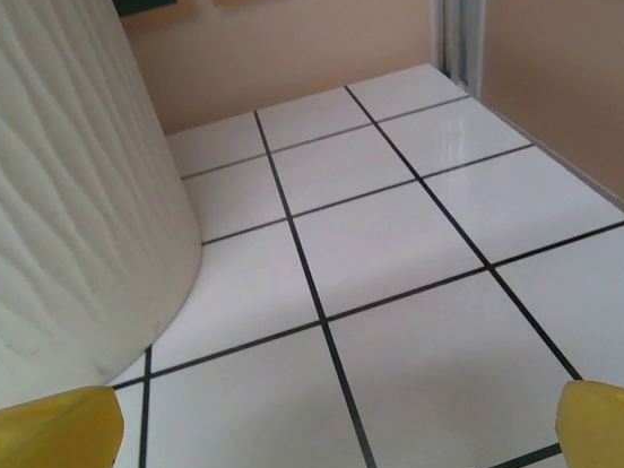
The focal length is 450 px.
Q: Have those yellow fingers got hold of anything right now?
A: No, nothing
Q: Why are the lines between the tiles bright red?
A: They're dark, not red
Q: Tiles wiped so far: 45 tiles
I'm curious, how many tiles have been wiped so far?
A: So far, 45 tiles have been wiped.
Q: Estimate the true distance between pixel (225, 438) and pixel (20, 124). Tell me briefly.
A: Just about 15.6 centimeters.
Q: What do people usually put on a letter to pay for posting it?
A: A postage stamp
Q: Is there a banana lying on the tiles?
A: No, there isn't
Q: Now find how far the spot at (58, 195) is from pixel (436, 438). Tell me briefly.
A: Roughly 19.0 centimeters in a straight line.
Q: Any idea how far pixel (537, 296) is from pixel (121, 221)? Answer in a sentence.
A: It comes to 21.6 centimeters.
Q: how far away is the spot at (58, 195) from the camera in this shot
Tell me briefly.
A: Somewhere near 19.0 centimeters.
